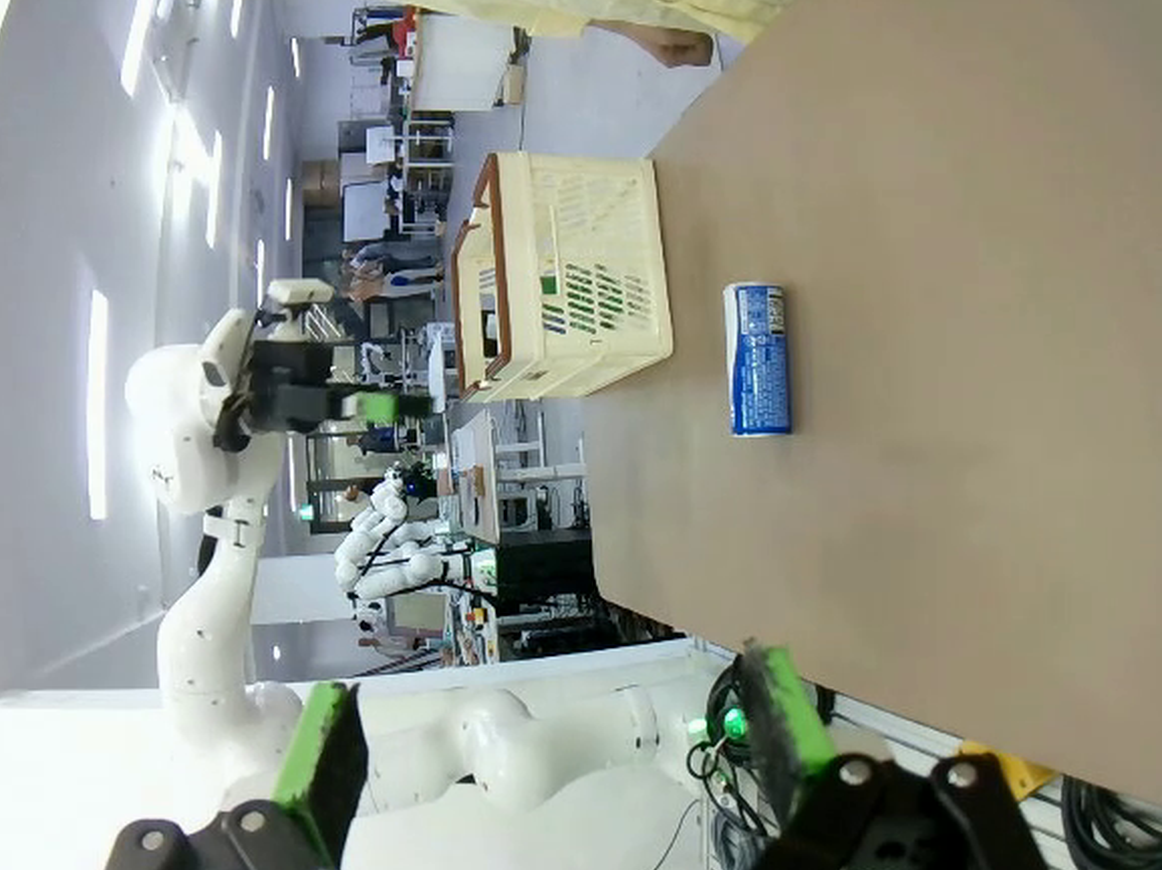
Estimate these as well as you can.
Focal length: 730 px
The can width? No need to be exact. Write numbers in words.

five centimetres

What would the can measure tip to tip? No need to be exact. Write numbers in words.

thirteen centimetres

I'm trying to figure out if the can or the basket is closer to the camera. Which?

the can

